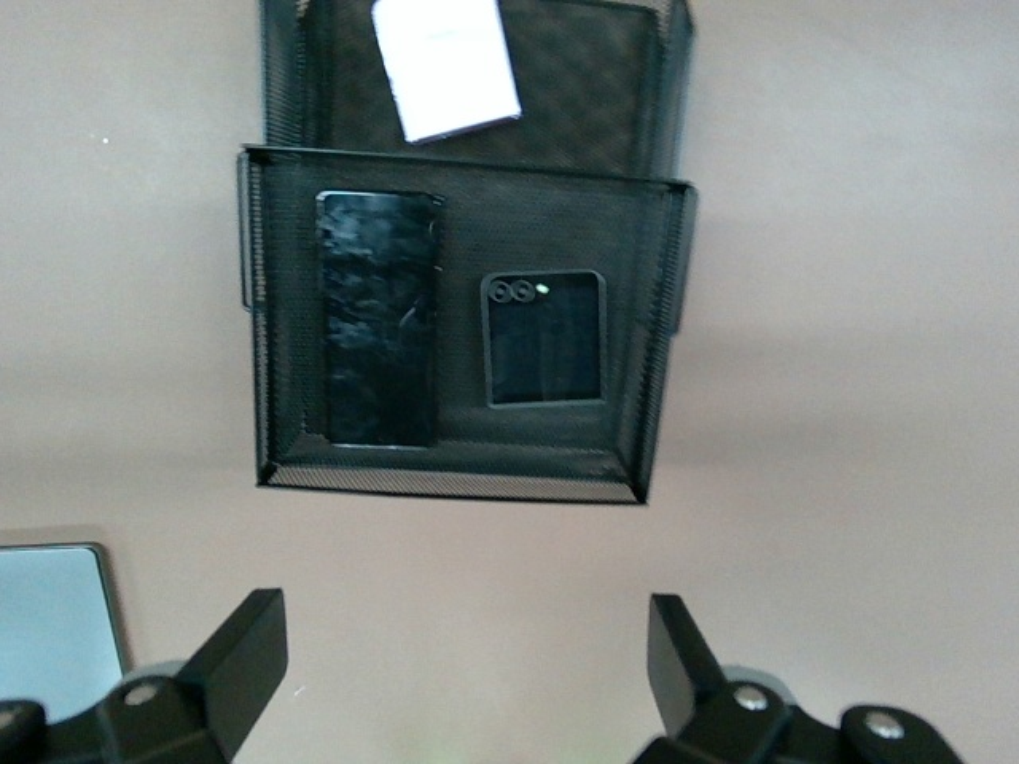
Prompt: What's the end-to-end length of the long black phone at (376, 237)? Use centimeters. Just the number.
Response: 15.3

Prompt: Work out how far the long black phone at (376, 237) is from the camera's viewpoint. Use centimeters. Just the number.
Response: 35.8

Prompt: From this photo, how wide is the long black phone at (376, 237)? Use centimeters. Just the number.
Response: 6.5

